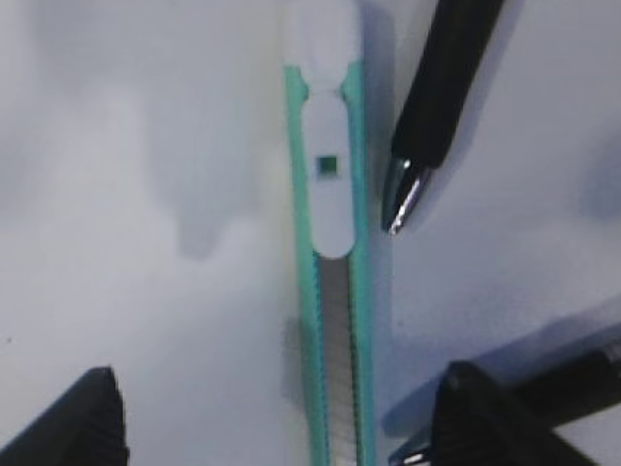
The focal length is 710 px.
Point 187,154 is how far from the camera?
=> 15.3cm
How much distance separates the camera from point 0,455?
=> 8.8cm
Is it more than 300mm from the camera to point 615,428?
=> no
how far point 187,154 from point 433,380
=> 7.7cm
